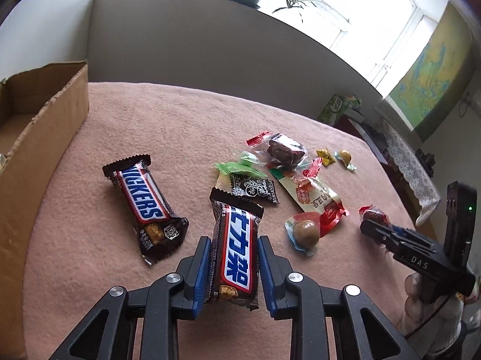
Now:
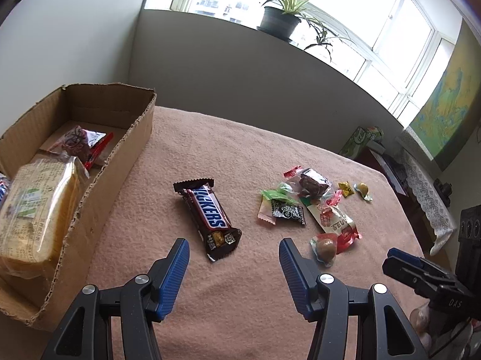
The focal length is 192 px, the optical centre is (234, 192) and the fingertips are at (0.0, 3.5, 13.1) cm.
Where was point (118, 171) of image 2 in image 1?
[37, 162]
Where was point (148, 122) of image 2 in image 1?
[77, 98]
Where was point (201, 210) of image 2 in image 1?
[130, 197]
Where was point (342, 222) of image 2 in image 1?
[324, 197]
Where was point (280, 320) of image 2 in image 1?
[250, 334]
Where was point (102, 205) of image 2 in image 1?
[19, 206]
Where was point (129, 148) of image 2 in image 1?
[47, 132]
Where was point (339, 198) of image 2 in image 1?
[318, 167]
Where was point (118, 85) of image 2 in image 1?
[52, 65]
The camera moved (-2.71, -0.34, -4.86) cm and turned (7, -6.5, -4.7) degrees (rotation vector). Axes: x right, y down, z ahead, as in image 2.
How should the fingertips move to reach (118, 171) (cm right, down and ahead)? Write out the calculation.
Match in image 1: (37, 162)
Lens distortion: too large to triangulate
Depth ≈ 14.3 cm
Right of the camera ≈ -10.0 cm
Down from the camera ≈ -1.7 cm
Offset = (right, down, depth) - fingertips = (-10.0, -1.7, 14.3) - (0.0, 3.5, 13.1) = (-10.0, -5.2, 1.2) cm
Between the fingers? no
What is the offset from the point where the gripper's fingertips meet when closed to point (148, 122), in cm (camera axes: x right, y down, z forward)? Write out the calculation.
Match in image 1: (77, 98)
Lens distortion: too large to triangulate
Depth ≈ 19.0 cm
Right of the camera ≈ -9.6 cm
Down from the camera ≈ -7.9 cm
Offset = (right, down, depth) - fingertips = (-9.6, -7.9, 19.0) - (0.0, 3.5, 13.1) = (-9.6, -11.4, 5.9) cm
Between the fingers? no
